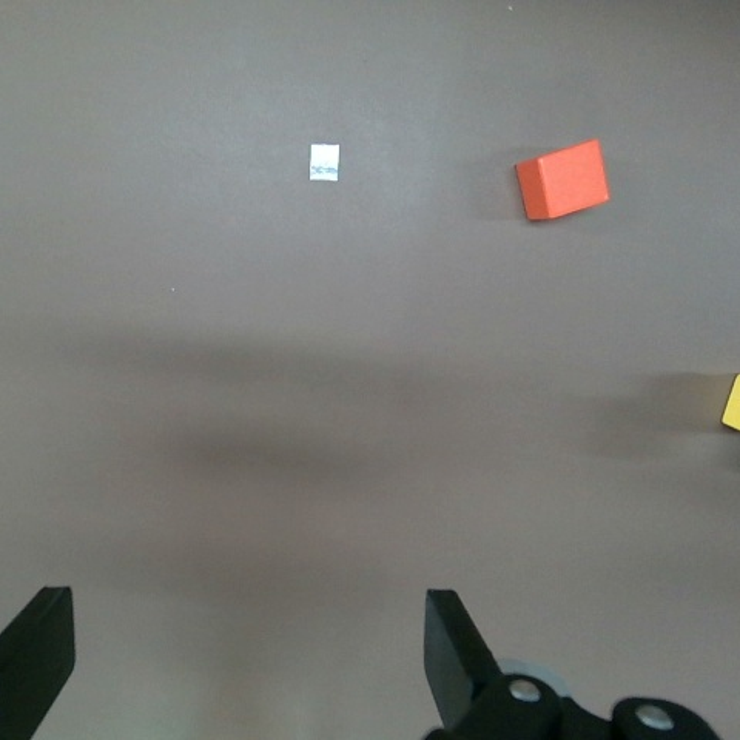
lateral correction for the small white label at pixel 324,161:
right
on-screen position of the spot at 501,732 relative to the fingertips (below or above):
below
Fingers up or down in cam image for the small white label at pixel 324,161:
up
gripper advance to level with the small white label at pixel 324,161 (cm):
36.4
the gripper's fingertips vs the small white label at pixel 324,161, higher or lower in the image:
lower
